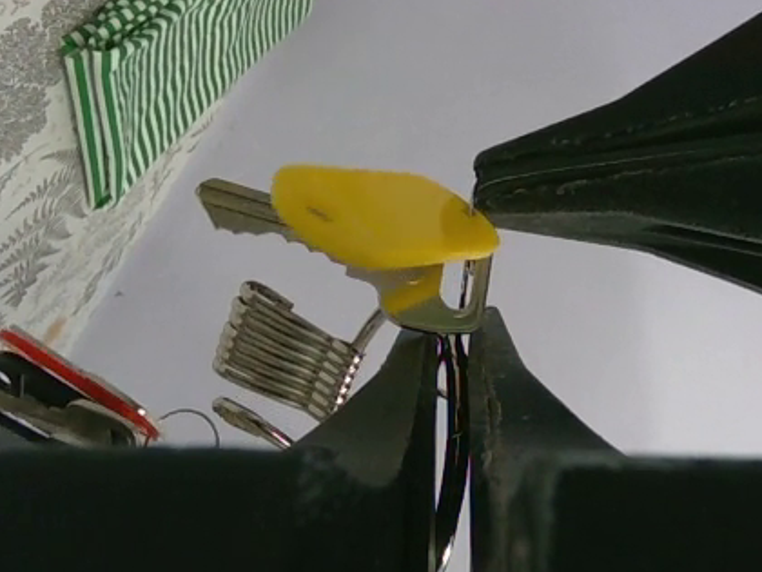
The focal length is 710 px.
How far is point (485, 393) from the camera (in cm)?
9.2
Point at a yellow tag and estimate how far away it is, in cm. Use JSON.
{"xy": [374, 218], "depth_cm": 12.1}
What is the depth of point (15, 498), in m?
0.033
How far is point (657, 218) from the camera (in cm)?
12.5
